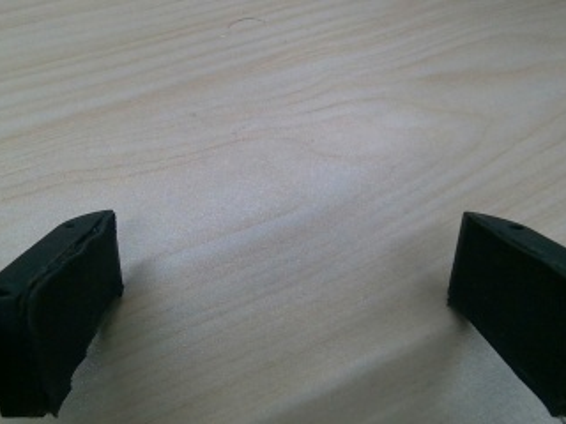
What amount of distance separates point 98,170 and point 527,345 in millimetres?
113

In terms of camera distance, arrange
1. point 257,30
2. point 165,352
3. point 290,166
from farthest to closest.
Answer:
1. point 257,30
2. point 290,166
3. point 165,352

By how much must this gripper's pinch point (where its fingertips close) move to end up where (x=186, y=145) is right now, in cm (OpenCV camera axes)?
(-3.0, -2.8, 0.5)

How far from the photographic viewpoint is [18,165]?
0.112 m

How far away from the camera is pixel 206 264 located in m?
0.101

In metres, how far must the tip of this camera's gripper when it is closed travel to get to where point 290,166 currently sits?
0.022

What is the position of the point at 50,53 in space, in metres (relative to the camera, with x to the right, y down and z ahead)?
(-0.086, -0.059, 0.134)

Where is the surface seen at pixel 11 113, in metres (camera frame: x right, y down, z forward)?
(-0.091, -0.033, 0.121)

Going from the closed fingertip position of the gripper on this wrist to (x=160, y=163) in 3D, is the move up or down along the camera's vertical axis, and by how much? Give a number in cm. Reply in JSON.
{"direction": "up", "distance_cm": 2.2}

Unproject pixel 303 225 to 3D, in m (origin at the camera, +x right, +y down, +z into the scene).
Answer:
(0.005, 0.004, 0.109)

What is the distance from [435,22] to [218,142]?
100 mm

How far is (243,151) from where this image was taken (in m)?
0.119

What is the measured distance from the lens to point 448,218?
0.113 meters

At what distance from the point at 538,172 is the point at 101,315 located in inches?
5.05

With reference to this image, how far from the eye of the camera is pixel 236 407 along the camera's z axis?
0.086 metres

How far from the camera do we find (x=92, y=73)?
0.131 m

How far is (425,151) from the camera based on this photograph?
123 mm

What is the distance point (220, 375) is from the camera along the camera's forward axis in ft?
0.292

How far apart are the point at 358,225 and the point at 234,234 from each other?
0.114ft

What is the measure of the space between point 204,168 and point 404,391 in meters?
0.079

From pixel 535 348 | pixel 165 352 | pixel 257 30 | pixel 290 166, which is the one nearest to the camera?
pixel 535 348

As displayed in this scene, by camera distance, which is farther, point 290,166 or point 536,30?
point 536,30

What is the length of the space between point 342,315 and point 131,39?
0.404ft

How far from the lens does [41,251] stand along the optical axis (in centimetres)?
6.8

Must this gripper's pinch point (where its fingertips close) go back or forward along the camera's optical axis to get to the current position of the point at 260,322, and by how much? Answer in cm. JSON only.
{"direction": "back", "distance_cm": 1.9}

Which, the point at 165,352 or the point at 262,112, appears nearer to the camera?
the point at 165,352
